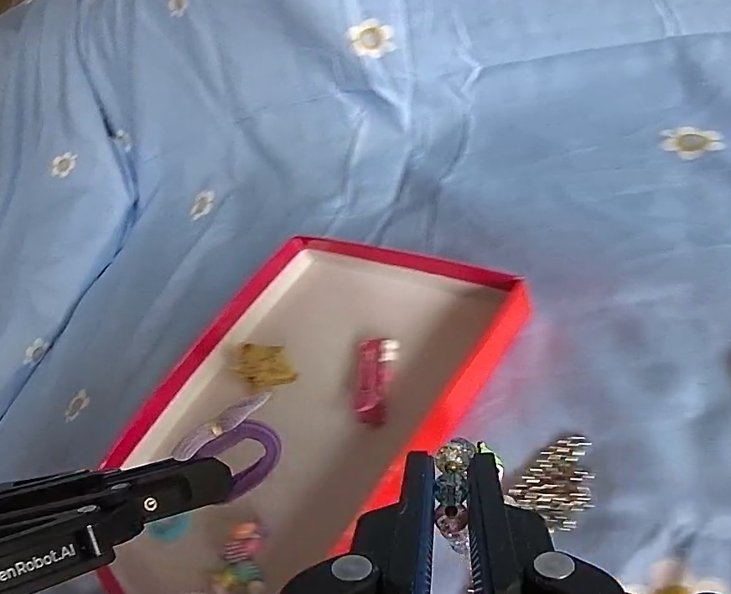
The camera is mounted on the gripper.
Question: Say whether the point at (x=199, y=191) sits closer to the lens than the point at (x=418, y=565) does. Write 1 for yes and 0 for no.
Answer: 0

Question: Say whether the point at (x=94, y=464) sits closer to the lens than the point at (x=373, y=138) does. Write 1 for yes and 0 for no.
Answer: 1

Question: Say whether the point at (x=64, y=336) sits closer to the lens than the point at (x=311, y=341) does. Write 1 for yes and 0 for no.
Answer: 0

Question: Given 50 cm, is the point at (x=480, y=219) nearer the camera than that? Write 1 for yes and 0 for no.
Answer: 1

